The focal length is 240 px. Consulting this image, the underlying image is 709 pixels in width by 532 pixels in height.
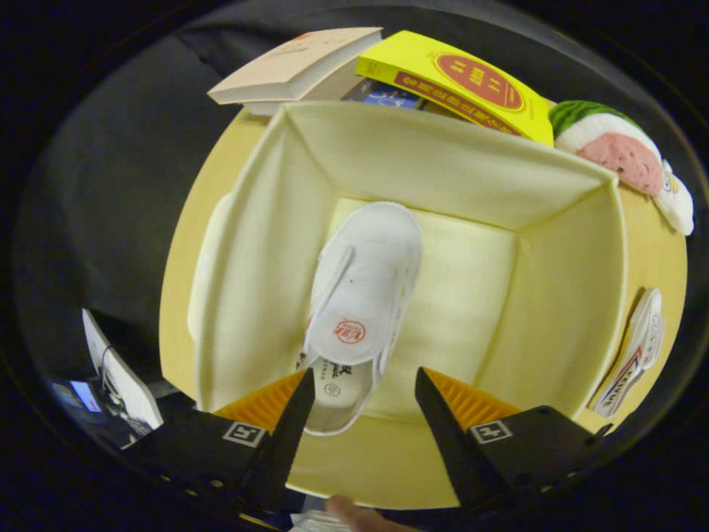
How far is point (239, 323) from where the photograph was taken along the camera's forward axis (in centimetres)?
12.6

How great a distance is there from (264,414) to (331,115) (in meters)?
0.171

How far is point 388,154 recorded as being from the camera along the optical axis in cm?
13.4

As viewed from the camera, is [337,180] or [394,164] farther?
[337,180]

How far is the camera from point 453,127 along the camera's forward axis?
0.291 feet

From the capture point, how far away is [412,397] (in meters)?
0.206

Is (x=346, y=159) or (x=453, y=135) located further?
(x=346, y=159)

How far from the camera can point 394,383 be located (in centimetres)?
21.2

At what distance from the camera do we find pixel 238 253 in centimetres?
11.5

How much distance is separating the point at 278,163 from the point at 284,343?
15.9 cm

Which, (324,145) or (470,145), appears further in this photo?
(324,145)

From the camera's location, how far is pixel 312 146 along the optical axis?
139 mm

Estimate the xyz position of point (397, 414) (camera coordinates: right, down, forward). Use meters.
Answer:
(0.043, 0.184, 0.205)

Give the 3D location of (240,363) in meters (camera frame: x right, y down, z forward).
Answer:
(-0.075, 0.071, 0.129)

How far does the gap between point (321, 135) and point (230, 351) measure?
0.157 m

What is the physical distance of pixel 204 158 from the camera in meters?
0.393

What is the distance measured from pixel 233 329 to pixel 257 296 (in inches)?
1.15

